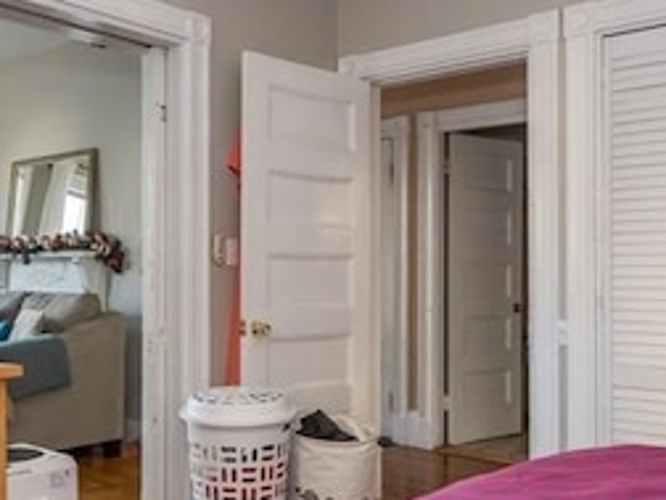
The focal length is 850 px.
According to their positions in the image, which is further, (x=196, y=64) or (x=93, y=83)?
(x=93, y=83)

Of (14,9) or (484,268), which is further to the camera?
(484,268)

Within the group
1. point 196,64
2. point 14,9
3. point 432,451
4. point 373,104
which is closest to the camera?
point 14,9

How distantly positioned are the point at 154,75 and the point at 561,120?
64.2 inches

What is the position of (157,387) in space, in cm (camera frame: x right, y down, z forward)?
(-70, 55, 332)

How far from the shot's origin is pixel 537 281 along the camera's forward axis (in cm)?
359

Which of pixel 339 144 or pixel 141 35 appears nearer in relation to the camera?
pixel 141 35

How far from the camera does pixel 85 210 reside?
5.74 meters

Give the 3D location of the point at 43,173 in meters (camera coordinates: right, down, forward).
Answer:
(-2.16, -0.57, 6.11)

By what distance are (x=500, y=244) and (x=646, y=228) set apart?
2691 mm

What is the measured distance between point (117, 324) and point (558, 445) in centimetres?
271

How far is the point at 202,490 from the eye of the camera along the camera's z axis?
9.94 feet

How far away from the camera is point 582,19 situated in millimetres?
3472

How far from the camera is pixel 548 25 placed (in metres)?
3.55

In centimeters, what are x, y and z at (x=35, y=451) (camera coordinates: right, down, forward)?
(-94, 63, 258)

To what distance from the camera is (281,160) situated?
3.53 m

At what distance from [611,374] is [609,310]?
0.79 feet

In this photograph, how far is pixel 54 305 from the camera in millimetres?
4877

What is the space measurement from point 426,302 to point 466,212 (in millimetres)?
685

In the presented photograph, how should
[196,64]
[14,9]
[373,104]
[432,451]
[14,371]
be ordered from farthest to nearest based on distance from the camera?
[432,451] > [373,104] > [196,64] > [14,9] > [14,371]

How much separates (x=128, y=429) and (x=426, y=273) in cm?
217

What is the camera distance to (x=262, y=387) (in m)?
3.38

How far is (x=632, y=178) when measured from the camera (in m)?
3.41
